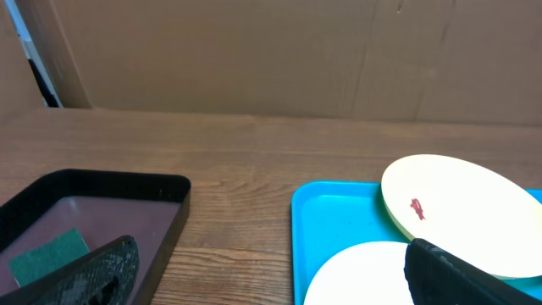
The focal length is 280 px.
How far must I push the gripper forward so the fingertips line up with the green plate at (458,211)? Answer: 8.2 inches
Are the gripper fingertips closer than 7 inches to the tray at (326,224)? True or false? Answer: false
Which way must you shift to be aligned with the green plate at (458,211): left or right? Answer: right
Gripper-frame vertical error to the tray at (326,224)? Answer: 6.0 inches down
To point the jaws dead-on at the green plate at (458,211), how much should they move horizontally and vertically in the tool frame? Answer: 9.3 inches right and 5.7 inches down
